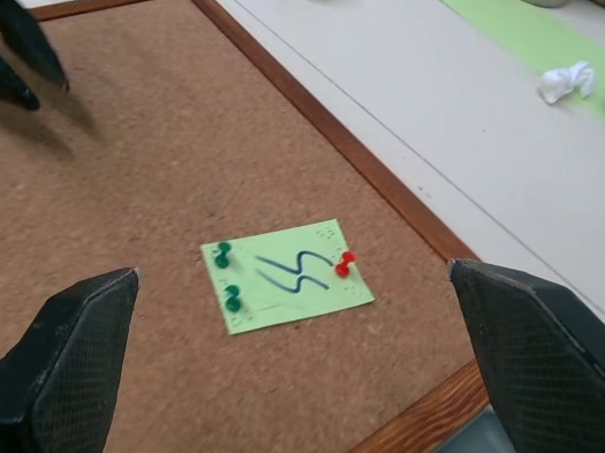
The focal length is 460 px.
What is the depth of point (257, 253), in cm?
23.4
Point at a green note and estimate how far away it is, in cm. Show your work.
Pixel: (287, 280)
Endpoints: (214, 290), (338, 262)
Span in pixels = sqrt((338 - 214)**2 + (290 - 262)**2) = 127 px
True span ~ 6.6 cm
Distance from the camera = focal length * true span / span in pixels = 460 * 6.6 / 127 = 23.9 cm
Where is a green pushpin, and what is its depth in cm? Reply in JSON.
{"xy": [224, 246], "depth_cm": 22.3}
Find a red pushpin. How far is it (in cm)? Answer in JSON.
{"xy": [348, 257], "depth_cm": 22.4}
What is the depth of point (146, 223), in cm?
23.6
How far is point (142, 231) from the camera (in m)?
0.233
